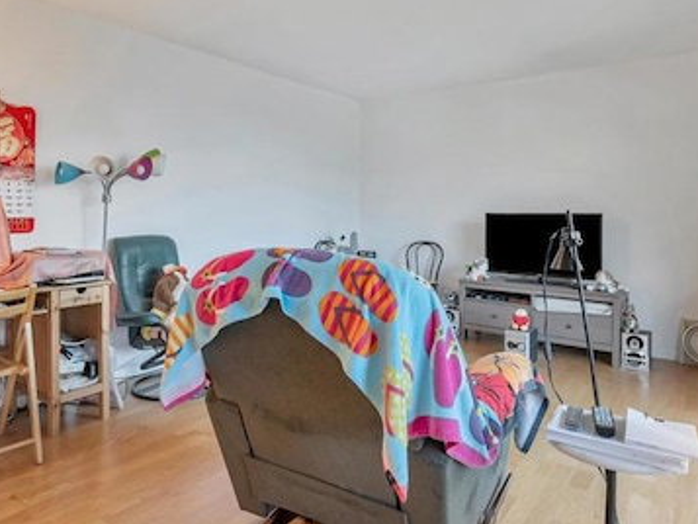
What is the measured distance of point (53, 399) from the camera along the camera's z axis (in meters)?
2.73

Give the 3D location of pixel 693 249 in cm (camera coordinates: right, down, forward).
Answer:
(265, -14, 449)

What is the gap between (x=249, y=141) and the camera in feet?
14.8

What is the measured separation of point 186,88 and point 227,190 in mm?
903

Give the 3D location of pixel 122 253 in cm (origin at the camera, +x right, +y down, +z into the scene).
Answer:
(-156, -7, 344)

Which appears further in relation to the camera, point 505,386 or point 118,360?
point 118,360

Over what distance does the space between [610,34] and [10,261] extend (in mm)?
4169

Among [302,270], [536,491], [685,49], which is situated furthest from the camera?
[685,49]

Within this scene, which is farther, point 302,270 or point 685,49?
point 685,49

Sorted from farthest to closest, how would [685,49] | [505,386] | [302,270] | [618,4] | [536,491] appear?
1. [685,49]
2. [618,4]
3. [536,491]
4. [505,386]
5. [302,270]

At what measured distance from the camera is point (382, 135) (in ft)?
19.1

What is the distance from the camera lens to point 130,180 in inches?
139

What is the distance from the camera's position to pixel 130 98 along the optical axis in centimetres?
346

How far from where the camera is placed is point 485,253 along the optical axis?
5.18m

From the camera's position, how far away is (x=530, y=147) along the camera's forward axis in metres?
5.01

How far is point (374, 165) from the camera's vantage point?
5917 millimetres

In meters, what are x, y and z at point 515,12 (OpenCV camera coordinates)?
(1.02, -1.57, 3.29)

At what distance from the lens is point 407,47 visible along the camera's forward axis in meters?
3.98

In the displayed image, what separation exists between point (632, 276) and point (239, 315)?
4.23m

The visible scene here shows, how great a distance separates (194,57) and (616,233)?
3.80 metres

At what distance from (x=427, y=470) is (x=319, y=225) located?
4177 mm

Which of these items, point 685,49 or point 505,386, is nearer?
point 505,386

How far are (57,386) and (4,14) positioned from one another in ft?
7.02
